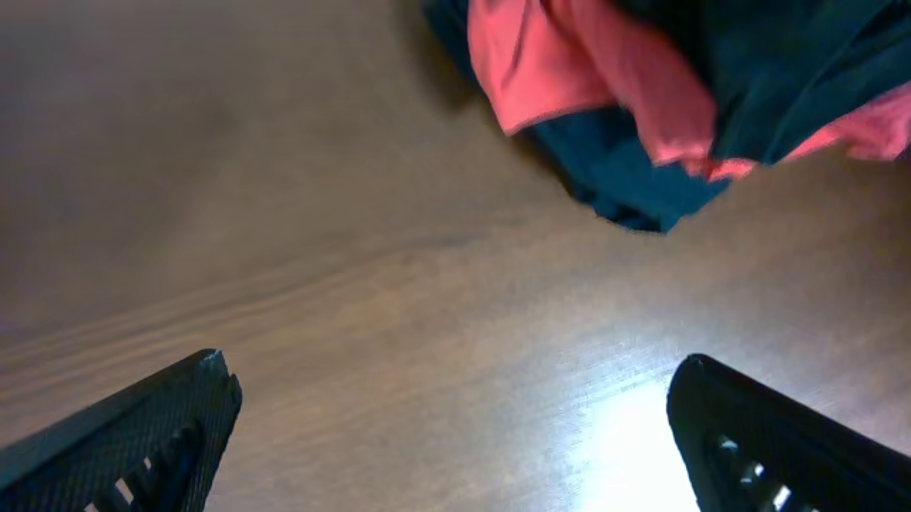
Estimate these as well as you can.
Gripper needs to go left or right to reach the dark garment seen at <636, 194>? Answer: My answer: right.
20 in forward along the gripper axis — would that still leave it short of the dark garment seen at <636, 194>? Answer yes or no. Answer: no
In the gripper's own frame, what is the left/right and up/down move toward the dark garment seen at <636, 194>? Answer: Go 5.1 in right and 1.0 in down.
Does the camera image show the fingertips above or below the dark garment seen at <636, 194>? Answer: In the camera image, the fingertips are below the dark garment seen at <636, 194>.
